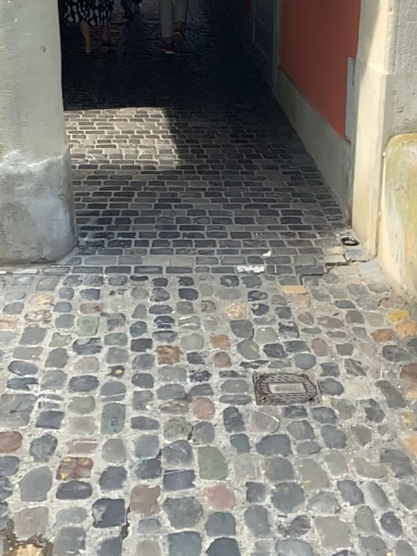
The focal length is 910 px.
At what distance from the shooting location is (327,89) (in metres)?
4.43

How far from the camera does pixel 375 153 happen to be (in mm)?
3563

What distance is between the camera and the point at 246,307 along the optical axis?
133 inches

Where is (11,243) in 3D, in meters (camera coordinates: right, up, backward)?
(-0.77, 0.14, -3.64)

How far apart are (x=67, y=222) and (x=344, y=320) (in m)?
1.40

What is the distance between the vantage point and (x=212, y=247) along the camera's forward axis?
3.85 m

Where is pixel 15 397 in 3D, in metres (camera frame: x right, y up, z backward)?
(-0.57, -0.35, -2.80)

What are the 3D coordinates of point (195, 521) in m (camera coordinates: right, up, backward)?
(-0.03, -0.60, -2.31)

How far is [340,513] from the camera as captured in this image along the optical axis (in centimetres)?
235

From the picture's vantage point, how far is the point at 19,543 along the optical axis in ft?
7.34

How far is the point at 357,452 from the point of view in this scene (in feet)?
8.46

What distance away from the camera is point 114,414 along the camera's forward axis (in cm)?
273

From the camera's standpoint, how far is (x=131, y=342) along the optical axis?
3124 mm
